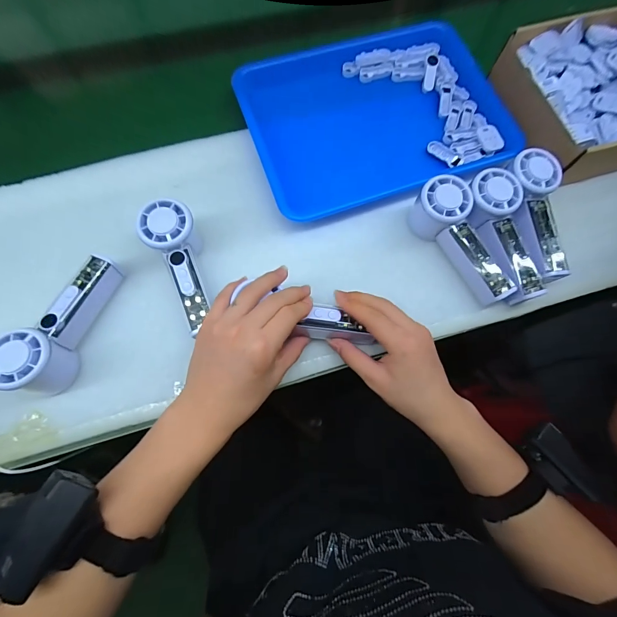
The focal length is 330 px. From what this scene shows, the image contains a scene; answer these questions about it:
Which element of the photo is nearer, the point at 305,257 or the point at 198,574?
the point at 305,257

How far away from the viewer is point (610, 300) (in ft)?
1.600

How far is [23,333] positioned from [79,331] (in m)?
0.048

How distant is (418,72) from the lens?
0.483 meters

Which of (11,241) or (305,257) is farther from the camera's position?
(11,241)

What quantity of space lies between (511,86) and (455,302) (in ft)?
1.032

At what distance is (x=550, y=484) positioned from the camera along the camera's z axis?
304 millimetres

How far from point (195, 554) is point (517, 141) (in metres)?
0.733

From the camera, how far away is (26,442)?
0.338 m

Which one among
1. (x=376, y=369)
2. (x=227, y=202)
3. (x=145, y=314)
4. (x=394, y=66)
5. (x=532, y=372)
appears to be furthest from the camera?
(x=532, y=372)

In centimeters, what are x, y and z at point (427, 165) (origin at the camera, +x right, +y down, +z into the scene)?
(16.2, -19.4, 45.1)

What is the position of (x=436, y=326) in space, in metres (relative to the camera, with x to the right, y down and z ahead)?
(0.148, 0.021, 0.385)

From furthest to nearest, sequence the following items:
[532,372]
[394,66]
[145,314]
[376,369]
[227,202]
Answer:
[532,372]
[394,66]
[227,202]
[145,314]
[376,369]

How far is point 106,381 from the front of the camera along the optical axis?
0.360 metres

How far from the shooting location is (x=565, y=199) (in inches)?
18.38

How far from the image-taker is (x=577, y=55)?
0.449 metres

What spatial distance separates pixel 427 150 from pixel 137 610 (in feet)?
2.272

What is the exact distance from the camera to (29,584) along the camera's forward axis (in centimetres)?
21.1

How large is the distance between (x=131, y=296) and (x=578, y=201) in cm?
59.9

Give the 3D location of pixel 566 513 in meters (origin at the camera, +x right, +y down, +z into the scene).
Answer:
(0.237, 0.189, 0.305)

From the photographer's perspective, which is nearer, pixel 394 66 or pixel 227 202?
pixel 227 202

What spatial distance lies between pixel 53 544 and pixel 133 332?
208mm

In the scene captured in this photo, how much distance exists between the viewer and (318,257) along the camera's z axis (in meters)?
0.411
